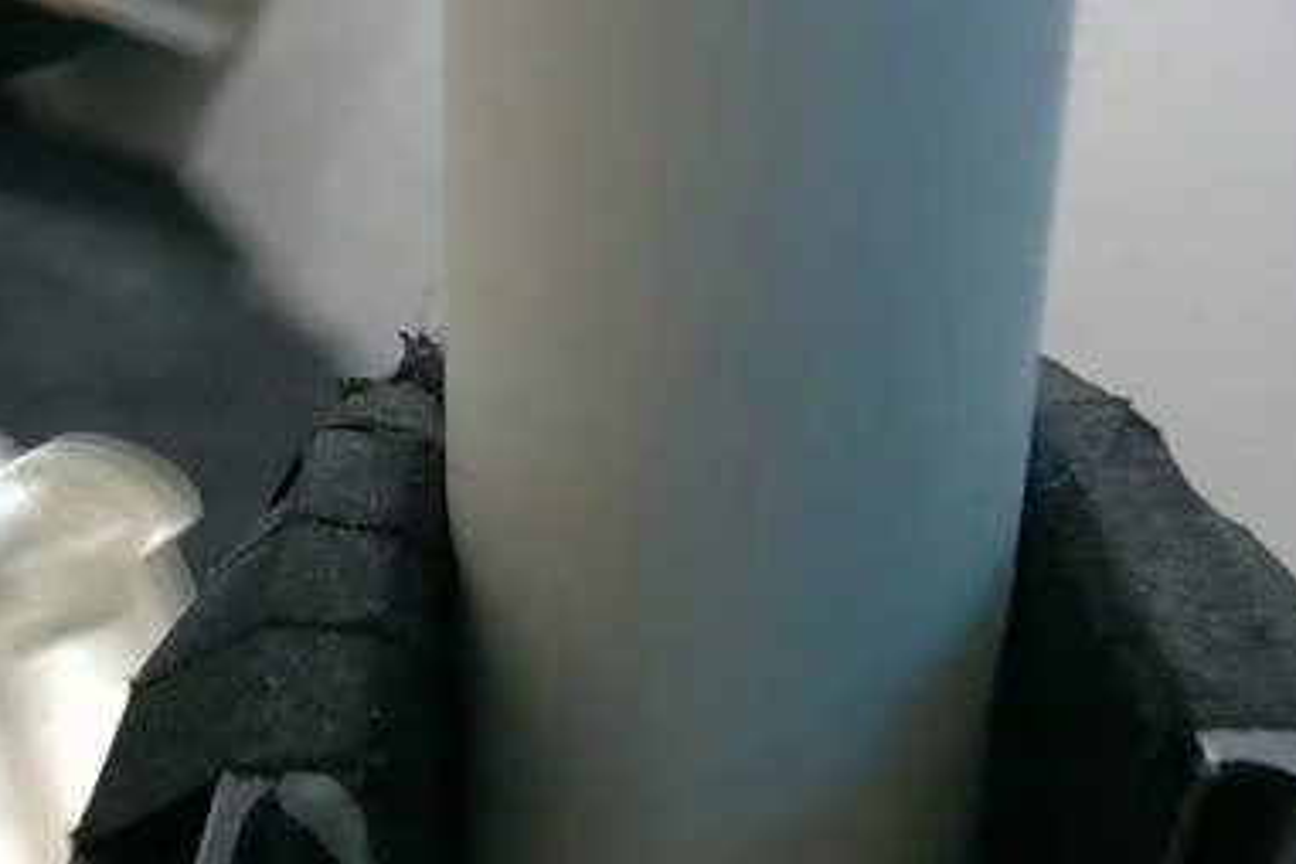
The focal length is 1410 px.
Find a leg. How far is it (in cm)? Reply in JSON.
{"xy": [753, 137], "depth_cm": 6.0}
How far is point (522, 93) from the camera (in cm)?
6.5
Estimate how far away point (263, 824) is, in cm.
5.8
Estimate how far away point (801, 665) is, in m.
0.066
